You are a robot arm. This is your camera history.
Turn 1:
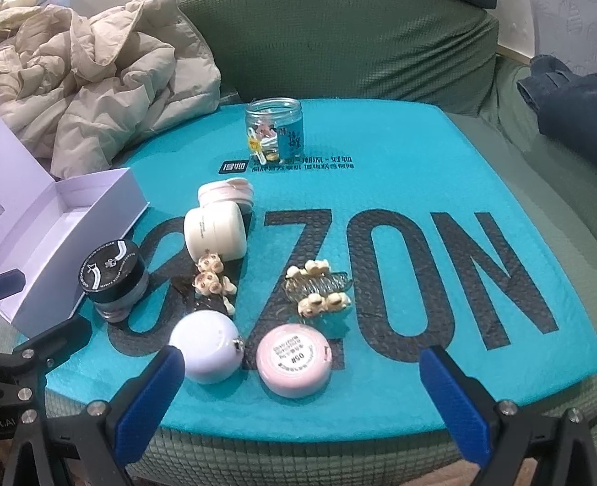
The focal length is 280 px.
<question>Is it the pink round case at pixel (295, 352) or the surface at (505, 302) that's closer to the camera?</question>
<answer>the pink round case at pixel (295, 352)</answer>
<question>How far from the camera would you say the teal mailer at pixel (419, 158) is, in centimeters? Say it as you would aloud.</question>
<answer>thirty-eight centimetres</answer>
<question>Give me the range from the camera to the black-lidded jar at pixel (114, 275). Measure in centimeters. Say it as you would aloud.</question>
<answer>twenty centimetres</answer>
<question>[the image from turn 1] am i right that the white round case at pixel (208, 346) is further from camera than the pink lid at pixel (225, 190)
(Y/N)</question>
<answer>N</answer>
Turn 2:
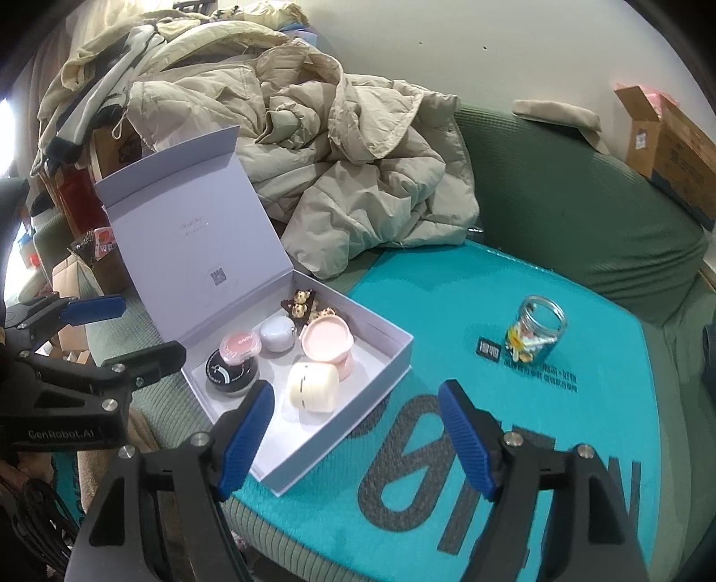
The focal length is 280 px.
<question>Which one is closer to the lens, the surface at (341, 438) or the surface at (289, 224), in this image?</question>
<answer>the surface at (341, 438)</answer>
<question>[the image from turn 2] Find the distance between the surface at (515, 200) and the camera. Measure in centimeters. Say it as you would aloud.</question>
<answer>fifty-one centimetres</answer>
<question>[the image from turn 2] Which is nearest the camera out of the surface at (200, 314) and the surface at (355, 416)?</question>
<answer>the surface at (355, 416)</answer>
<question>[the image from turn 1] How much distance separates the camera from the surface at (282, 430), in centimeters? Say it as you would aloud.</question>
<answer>fifteen centimetres</answer>
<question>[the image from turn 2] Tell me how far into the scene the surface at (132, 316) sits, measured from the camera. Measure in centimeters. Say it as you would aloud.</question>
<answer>forty-one centimetres</answer>
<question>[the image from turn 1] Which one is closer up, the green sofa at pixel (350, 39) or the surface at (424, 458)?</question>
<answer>the surface at (424, 458)</answer>
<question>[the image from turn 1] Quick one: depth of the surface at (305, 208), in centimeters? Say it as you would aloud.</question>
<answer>thirty centimetres</answer>
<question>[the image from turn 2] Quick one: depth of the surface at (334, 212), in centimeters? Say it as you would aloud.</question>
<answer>forty-four centimetres</answer>
